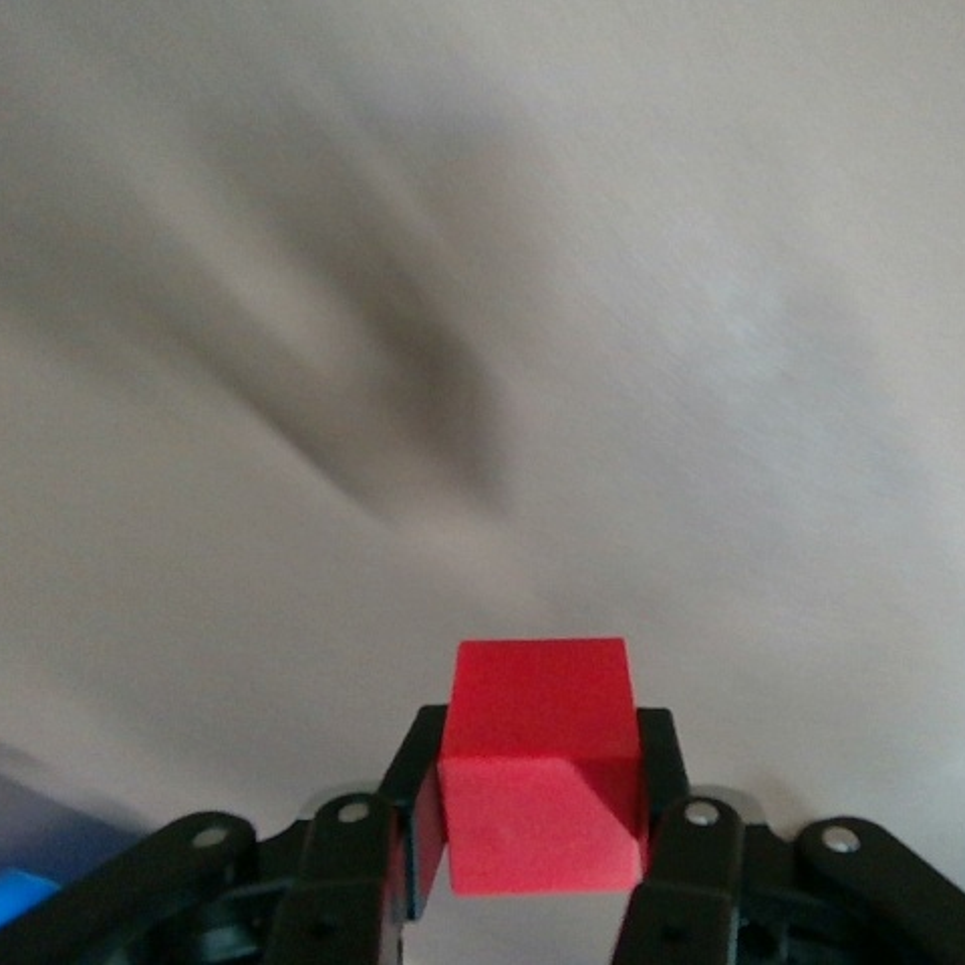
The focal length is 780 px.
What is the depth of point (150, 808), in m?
0.263
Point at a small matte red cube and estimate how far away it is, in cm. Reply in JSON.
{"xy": [540, 752], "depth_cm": 13.8}
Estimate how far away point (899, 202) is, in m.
0.183
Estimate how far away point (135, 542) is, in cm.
20.8
